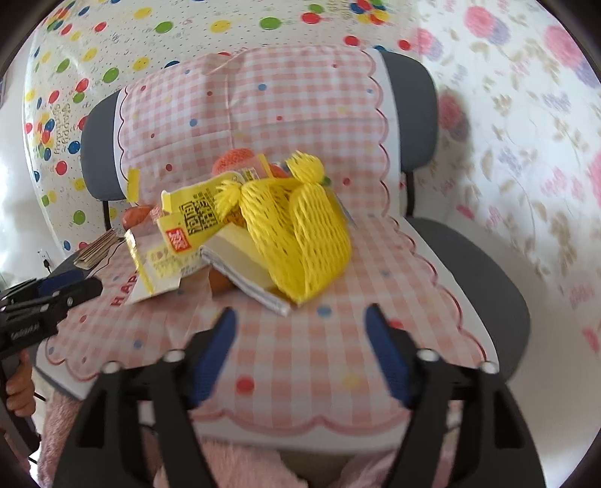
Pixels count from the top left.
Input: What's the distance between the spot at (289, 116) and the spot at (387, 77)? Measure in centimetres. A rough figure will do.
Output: 21 centimetres
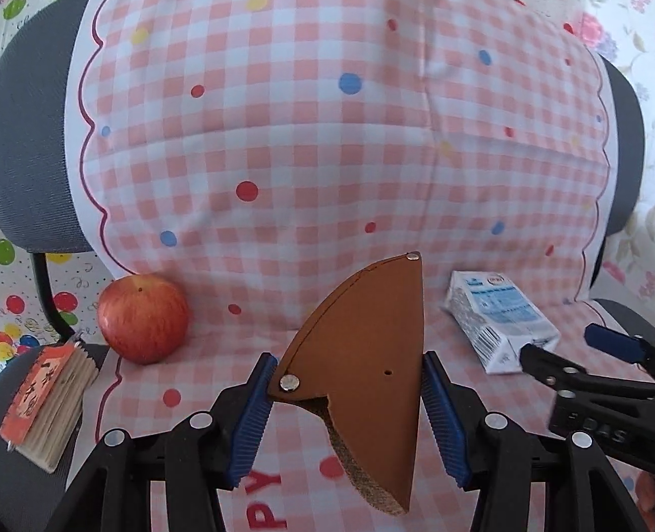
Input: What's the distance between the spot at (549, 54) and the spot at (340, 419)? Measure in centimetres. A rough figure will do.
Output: 38 centimetres
